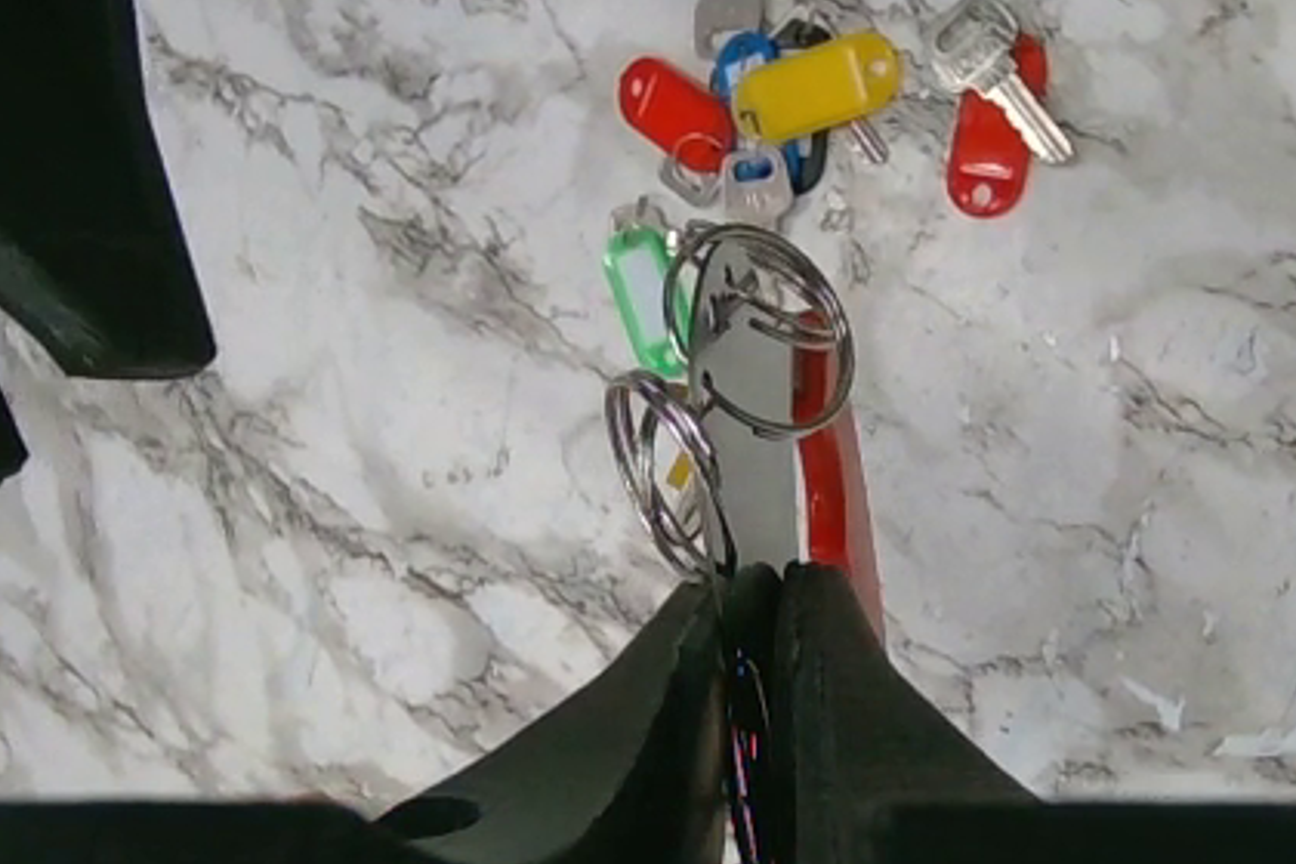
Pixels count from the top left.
Side to side, the width of the yellow key located at (828, 87) is about 22 millimetres.
A ruler laid along the yellow key located at (828, 87) would read about 47 millimetres.
